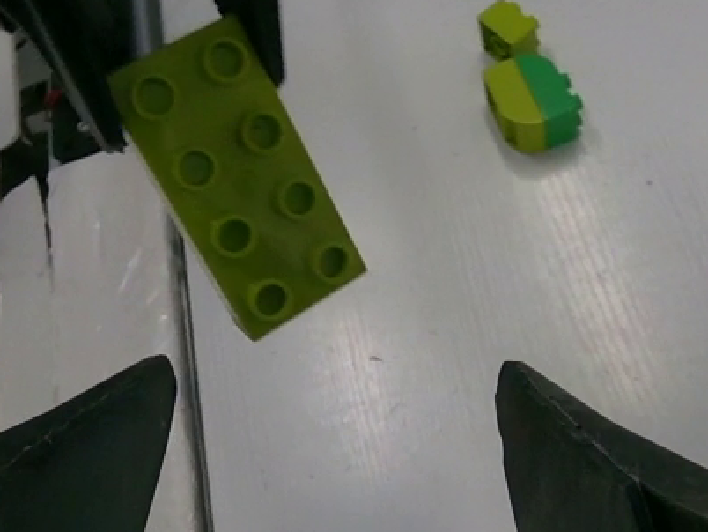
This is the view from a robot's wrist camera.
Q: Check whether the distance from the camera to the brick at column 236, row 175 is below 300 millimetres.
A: yes
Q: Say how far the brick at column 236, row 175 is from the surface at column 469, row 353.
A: 254 millimetres
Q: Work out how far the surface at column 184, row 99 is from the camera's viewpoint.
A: 139 millimetres
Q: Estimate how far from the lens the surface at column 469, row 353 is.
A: 374 millimetres
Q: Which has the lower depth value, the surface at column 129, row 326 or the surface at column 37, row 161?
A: the surface at column 129, row 326
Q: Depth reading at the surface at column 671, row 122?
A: 389 millimetres
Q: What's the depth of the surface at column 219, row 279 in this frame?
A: 146 millimetres
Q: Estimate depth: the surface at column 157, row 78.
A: 136 millimetres
